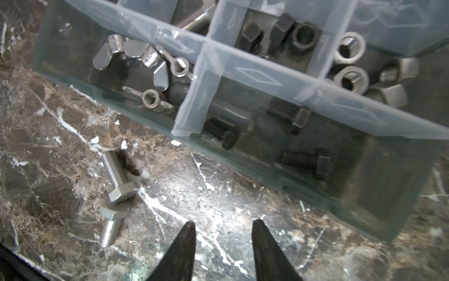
### Please estimate how far the silver threaded bolt at (110, 157) lies ahead of the gripper tips along its pointing axis.
0.081m or so.

### What's the fingertip-to-target distance if the target is the small black hex nut at (306, 32)?
Close to 0.158m.

### What direction, left or right, puts the gripper in line with the silver threaded bolt at (110, 157)?
The silver threaded bolt at (110, 157)? left.

